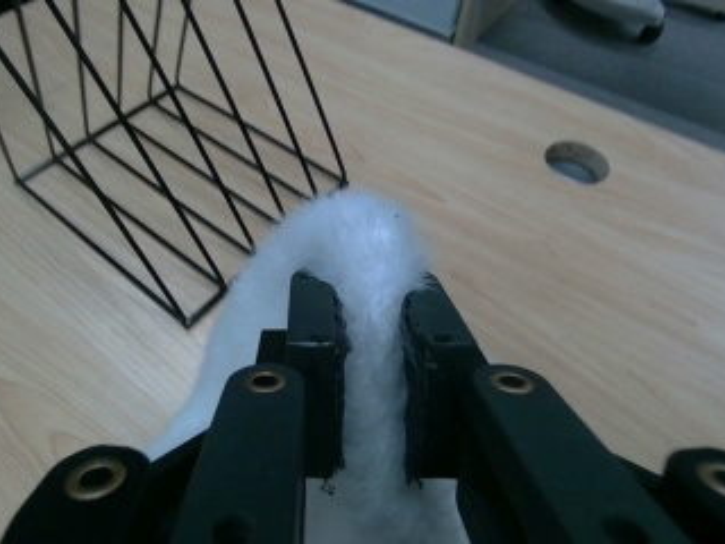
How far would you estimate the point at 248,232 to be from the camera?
1.006 feet

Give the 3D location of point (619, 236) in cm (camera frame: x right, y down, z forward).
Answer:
(17.8, -2.5, 35.9)

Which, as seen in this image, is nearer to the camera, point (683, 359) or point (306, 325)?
point (306, 325)

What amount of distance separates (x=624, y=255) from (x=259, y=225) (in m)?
0.249

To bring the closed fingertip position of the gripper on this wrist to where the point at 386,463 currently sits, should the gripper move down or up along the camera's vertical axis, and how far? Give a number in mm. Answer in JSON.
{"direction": "down", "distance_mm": 29}

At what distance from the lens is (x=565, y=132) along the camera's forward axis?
0.422 metres

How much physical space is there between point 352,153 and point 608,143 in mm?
209

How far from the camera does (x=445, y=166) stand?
0.386m

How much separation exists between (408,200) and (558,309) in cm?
12.4

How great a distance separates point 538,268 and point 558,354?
6.2cm

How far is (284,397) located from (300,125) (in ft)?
1.198

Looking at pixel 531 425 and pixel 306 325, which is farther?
pixel 306 325

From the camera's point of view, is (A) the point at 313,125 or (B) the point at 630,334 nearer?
(B) the point at 630,334

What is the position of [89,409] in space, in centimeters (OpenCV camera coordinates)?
(-14.8, 7.5, 25.4)

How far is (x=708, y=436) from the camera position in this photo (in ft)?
0.916

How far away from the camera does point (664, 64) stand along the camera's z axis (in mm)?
1552

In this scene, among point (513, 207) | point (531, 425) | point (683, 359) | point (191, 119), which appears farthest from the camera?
point (191, 119)

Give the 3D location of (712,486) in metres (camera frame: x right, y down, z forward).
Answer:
(0.037, 0.023, 0.056)

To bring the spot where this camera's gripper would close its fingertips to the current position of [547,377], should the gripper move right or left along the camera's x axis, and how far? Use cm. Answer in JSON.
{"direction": "right", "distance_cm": 10.6}

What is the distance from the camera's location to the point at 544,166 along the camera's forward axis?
1.298 ft

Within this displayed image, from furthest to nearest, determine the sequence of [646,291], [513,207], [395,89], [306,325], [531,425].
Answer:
[395,89] → [513,207] → [646,291] → [306,325] → [531,425]

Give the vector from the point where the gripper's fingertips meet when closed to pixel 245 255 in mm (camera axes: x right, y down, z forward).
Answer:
(-77, -18, 211)

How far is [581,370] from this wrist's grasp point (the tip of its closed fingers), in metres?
0.228

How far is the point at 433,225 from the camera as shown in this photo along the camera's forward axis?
351mm

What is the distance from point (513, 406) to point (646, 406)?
0.265m

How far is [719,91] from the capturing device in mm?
1486

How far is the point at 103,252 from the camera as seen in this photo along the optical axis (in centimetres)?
31.2
